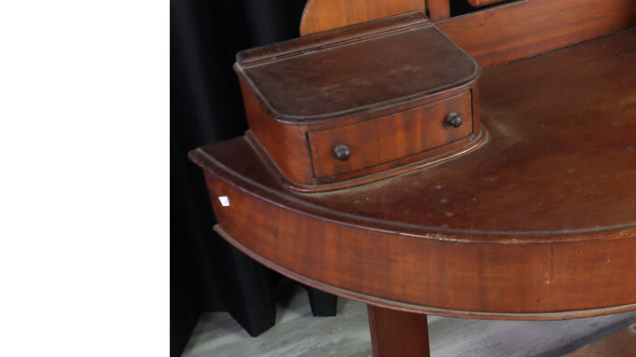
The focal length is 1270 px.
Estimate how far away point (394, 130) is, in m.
1.834
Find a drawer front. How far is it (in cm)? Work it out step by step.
Pixel: (391, 136)
Endpoints: (312, 157), (471, 114)
Size in pixels = √((471 - 312)² + (157 - 114)²) = 165 px
Real size ≈ 23.8 cm
Depth = focal length × real size / size in pixels = 1270 × 23.8 / 165 = 183.2 cm
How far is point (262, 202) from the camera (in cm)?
182.7
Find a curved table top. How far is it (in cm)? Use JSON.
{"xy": [549, 192], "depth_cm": 182.0}
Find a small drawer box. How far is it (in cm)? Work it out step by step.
Pixel: (361, 103)
Endpoints: (246, 115), (476, 89)
Size in pixels = √((476 - 246)² + (115 - 89)²) = 231 px
Real size ≈ 33.8 cm
Depth = focal length × real size / size in pixels = 1270 × 33.8 / 231 = 185.8 cm
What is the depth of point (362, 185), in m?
1.846
